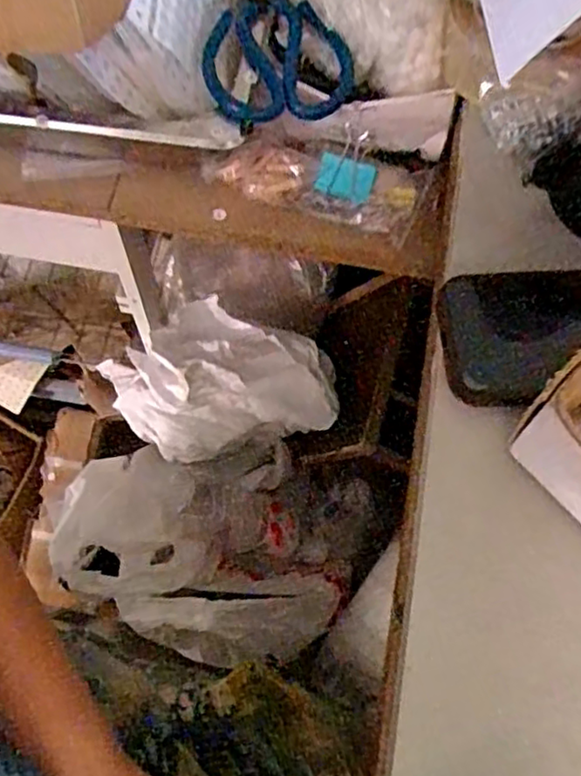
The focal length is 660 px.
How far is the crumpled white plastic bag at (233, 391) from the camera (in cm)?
71.9
